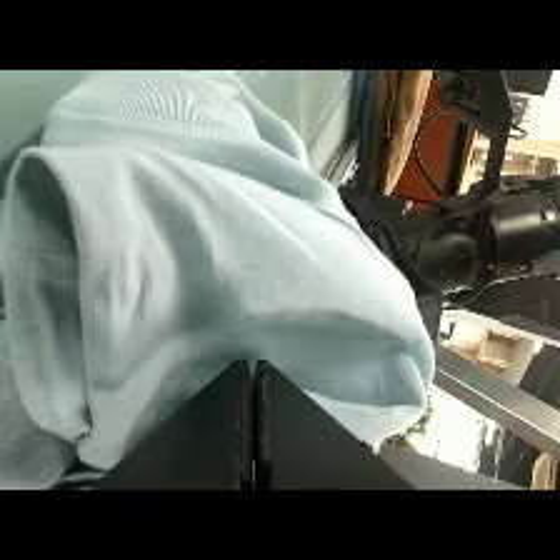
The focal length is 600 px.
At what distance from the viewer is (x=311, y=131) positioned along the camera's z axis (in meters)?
0.512

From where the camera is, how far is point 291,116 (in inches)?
17.62

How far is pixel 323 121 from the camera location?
1.777ft

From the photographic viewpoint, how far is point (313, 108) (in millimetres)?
497

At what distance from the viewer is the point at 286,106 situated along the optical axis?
0.429 meters

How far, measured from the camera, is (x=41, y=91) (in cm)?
19.7

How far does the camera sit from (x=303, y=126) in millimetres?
488

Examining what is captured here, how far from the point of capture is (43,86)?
197 mm

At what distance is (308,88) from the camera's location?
46.8 cm
